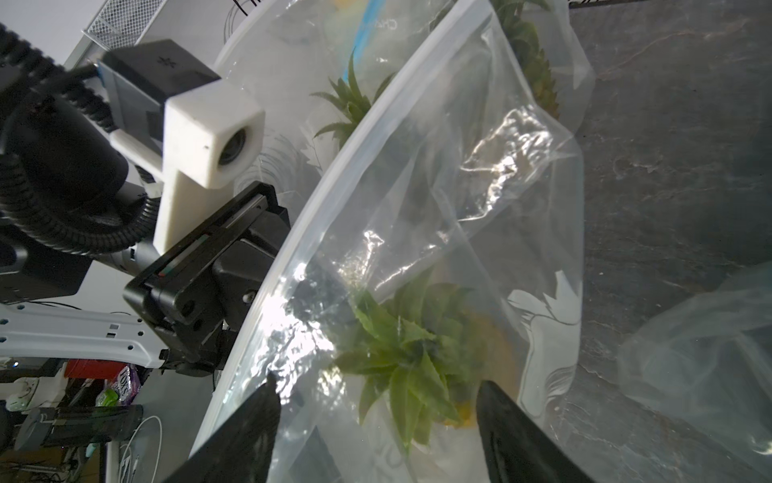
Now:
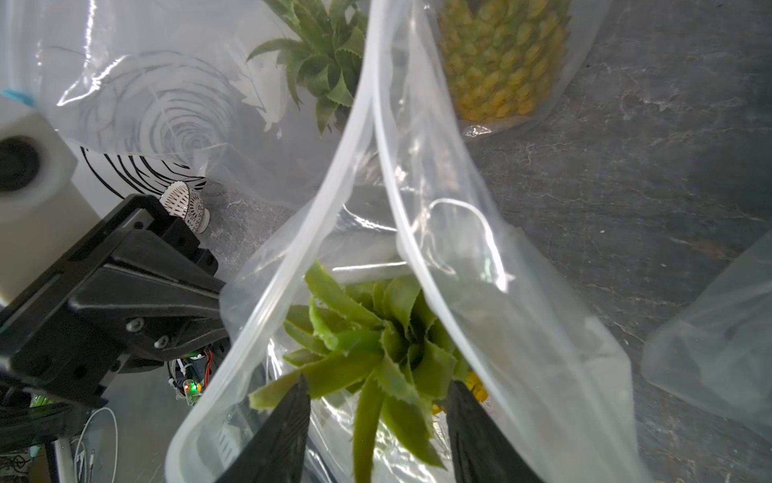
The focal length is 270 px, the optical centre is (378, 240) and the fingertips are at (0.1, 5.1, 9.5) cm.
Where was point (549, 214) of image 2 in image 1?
[553, 258]
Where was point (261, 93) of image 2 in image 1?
[320, 156]
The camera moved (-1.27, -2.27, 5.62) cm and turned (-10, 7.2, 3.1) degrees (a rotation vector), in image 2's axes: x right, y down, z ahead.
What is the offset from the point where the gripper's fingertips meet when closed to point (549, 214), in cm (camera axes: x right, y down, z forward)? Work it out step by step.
Same point in image 1: (553, 258)
Lens distortion: small
With the camera's turn undone = (553, 258) rotated by (10, -7.2, -3.1) degrees = (509, 203)
Shift in x = 509 - 549 = -40 px
Pixels from centre = 509 - 378 = 131 px
Depth = (focal length * move right - pixels from centre * move ahead) / shift = (270 * (-1.27) - 131 * 5.62) / (-40) = (-342.9 - 736.22) / (-40) = -1079.12 / (-40) = 27.0 cm
Right of the camera ≈ 17.1 cm
Down from the camera ≈ -2.4 cm
From the fingertips = (right, down, depth) - fingertips = (17.1, -2.4, 27.0) - (0.1, 5.1, 9.5) = (17.0, -7.5, 17.5) cm
Between the fingers? no
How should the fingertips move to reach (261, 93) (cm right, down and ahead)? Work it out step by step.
Same point in image 1: (320, 156)
Lens distortion: small, but non-square pixels can throw off triangulation
Depth by eye ≈ 20.0 cm
Right of the camera ≈ -8.6 cm
Down from the camera ≈ -10.1 cm
From the fingertips = (right, down, depth) - fingertips = (-8.6, -10.1, 20.0) - (0.1, 5.1, 9.5) = (-8.7, -15.2, 10.5) cm
Between the fingers? no
